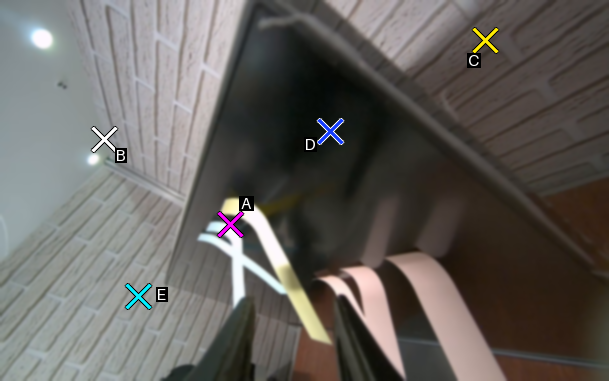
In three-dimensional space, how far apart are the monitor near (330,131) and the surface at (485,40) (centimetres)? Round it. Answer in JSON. {"answer_cm": 37}
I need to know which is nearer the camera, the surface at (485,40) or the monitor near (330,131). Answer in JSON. {"answer": "monitor near (330,131)"}
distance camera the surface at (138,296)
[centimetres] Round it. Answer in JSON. {"answer_cm": 72}
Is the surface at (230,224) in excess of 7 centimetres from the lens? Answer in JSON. {"answer": true}
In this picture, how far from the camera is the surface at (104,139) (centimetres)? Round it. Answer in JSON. {"answer_cm": 75}
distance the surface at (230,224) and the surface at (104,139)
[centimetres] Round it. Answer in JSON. {"answer_cm": 91}
